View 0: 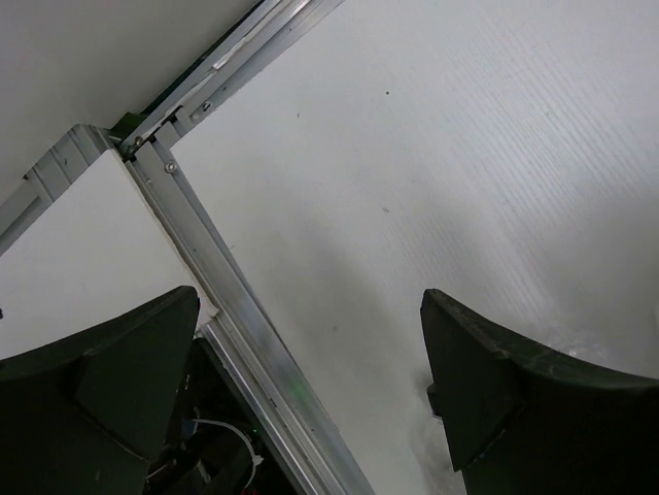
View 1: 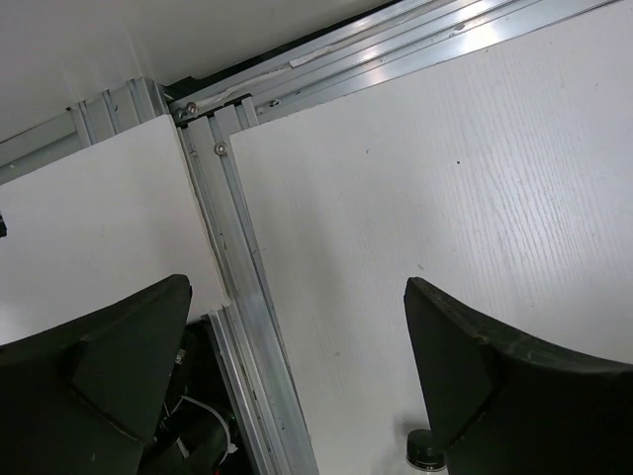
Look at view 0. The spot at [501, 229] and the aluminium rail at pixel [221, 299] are twenty-four centimetres apart.
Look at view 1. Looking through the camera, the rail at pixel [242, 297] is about thirty-six centimetres away.
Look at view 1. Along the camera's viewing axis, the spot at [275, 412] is thirty-seven centimetres out.
